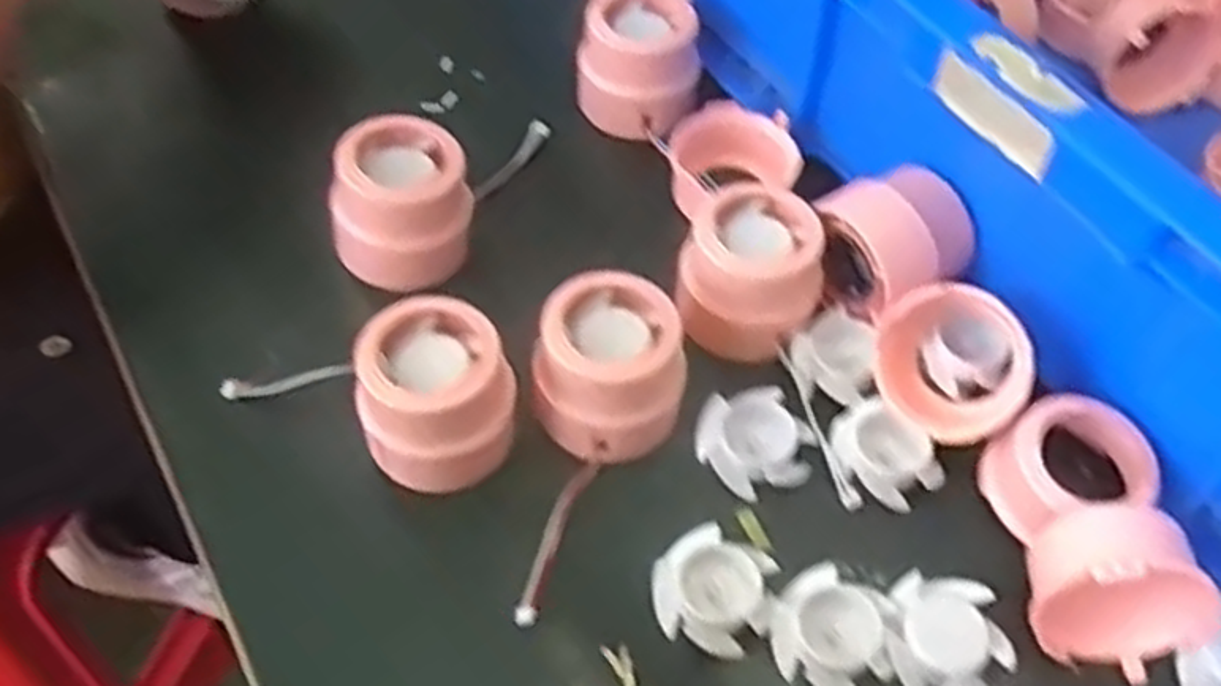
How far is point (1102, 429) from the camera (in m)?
0.355
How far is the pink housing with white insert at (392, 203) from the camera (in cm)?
43.3
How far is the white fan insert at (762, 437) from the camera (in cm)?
39.4
